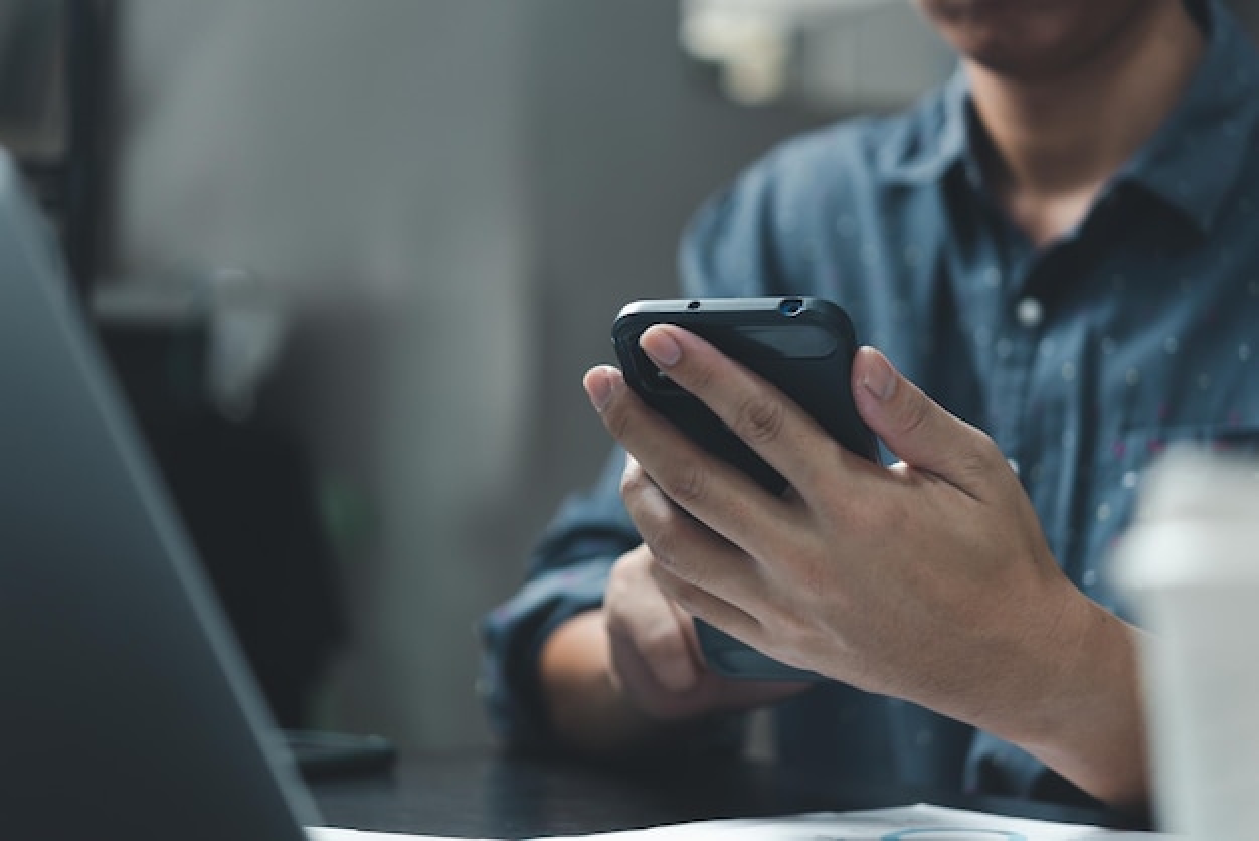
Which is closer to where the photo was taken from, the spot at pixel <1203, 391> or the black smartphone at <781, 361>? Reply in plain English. Between the spot at pixel <1203, 391> and the black smartphone at <781, 361>, the lens is nearest to the black smartphone at <781, 361>.
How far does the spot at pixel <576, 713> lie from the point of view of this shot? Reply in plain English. Along the camera's viewing axis, the spot at pixel <576, 713> is 119.1cm out.
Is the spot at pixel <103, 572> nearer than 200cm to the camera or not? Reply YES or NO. YES
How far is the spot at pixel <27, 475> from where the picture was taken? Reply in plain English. The spot at pixel <27, 475> has a depth from the camera of 66.8cm.
